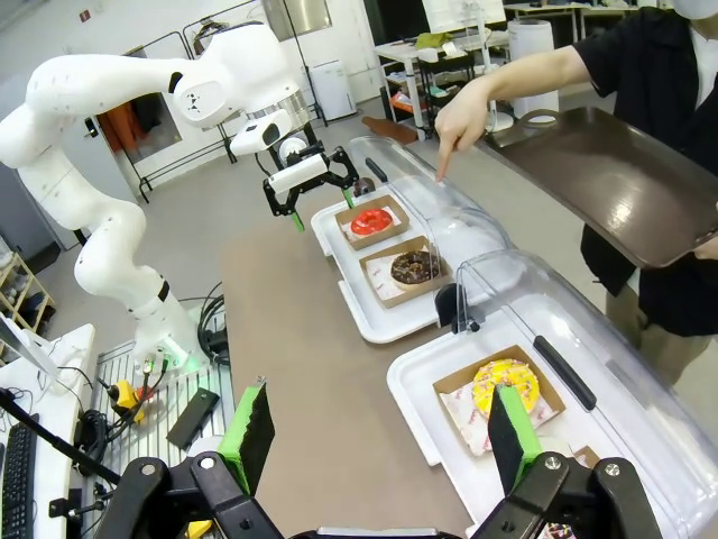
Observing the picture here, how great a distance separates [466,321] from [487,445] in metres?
0.184

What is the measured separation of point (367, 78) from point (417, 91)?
1264mm

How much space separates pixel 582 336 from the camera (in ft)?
1.844

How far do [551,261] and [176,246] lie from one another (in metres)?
2.382

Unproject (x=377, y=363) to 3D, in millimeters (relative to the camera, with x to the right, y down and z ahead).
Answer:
(27, 137, 649)

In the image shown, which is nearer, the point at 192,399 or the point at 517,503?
the point at 517,503

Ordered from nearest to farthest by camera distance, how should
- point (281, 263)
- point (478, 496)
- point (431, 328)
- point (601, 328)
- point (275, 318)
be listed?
point (478, 496) < point (601, 328) < point (431, 328) < point (275, 318) < point (281, 263)

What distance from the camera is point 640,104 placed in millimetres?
467

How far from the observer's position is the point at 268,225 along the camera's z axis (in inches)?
41.34

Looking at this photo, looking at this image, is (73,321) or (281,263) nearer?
(281,263)

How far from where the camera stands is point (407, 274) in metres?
0.751

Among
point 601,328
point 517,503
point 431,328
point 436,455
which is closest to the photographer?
point 517,503

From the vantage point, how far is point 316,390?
2.092ft

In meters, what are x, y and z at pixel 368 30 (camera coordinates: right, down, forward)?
(0.081, -2.484, 3.635)

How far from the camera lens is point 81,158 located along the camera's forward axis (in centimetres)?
295.9

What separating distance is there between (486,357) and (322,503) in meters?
0.307

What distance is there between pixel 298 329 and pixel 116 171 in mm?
3376

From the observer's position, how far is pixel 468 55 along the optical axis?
8.660 feet

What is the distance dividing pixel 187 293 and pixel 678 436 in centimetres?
233.2

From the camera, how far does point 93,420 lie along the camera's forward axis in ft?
2.685

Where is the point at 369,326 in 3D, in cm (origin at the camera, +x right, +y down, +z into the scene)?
(1.6, 8.4, 70.6)

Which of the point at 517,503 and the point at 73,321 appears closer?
the point at 517,503

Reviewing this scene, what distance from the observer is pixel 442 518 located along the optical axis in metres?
0.443
